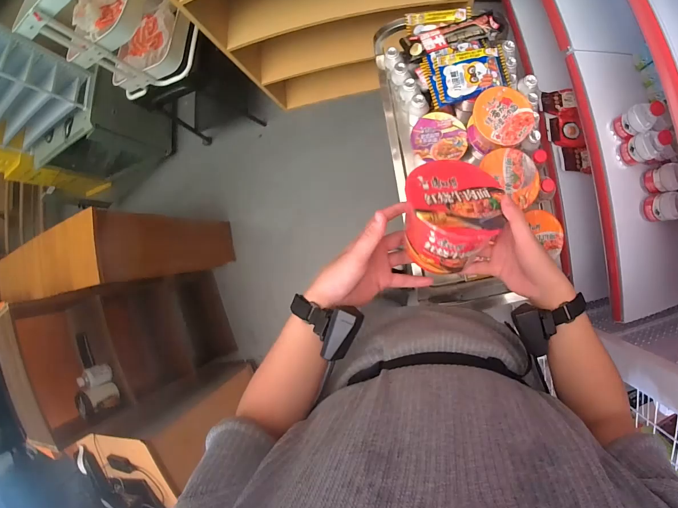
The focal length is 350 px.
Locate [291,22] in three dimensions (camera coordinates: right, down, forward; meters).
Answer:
(-0.232, -0.870, 1.135)

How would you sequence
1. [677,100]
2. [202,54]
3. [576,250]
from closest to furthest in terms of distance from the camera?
[677,100] < [576,250] < [202,54]

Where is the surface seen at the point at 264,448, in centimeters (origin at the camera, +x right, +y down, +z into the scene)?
(-9.4, 21.3, 34.2)

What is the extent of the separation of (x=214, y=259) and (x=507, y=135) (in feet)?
4.394

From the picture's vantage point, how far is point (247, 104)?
1.594 metres

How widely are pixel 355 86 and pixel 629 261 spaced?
4.549 feet

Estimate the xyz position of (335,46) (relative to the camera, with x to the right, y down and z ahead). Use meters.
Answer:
(-0.056, -0.902, 1.352)

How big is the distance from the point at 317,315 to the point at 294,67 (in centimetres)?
127.2

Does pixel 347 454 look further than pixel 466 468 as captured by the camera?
Yes

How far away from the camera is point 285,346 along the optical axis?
1.408ft

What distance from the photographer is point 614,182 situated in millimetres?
596

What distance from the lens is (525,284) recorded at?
41.2cm

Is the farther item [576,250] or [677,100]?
[576,250]

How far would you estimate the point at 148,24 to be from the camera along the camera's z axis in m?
0.853

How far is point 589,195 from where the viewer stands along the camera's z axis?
0.855m

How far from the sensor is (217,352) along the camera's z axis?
1.557 metres

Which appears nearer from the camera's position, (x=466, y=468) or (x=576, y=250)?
(x=466, y=468)

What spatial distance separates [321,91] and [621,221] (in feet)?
4.668

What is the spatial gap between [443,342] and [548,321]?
14.2 centimetres

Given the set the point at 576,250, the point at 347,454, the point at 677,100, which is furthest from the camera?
the point at 576,250

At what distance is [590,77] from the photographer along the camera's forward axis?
1.980 feet

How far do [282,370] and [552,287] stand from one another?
35.5 cm

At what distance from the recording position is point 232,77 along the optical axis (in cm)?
149.0
